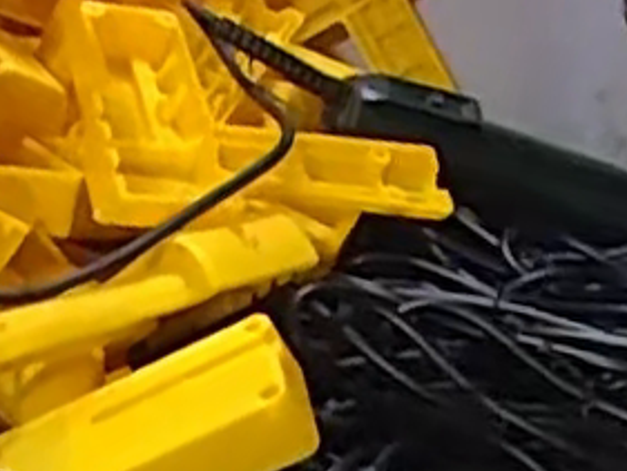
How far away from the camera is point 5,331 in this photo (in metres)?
0.435

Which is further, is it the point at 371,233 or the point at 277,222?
the point at 371,233

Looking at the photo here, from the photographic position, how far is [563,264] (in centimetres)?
57.4

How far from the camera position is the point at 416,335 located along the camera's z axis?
19.85 inches

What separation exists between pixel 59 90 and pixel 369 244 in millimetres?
149

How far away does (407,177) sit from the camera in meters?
0.559

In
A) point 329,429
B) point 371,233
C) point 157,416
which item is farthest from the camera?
point 371,233

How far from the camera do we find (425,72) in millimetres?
692

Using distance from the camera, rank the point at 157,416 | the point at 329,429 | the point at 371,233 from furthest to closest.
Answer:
1. the point at 371,233
2. the point at 329,429
3. the point at 157,416

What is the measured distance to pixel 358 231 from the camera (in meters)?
0.553

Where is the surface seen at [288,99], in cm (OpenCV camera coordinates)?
(-1.1, -6.0, 60.3)

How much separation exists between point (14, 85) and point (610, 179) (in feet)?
0.901

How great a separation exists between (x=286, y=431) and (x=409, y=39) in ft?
1.068

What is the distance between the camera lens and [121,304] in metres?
0.462

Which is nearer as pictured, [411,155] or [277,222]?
[277,222]

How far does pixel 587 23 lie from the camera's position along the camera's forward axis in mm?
839

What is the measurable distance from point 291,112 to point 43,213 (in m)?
0.142

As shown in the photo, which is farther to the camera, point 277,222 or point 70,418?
point 277,222

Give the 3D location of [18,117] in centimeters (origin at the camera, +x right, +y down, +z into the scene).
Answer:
(-12.7, -5.1, 58.6)

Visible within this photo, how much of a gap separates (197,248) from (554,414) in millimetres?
140

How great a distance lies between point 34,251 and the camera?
0.569 meters

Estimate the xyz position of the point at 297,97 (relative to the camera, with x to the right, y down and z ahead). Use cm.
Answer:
(-0.7, -6.1, 59.9)

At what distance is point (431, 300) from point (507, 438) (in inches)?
2.56
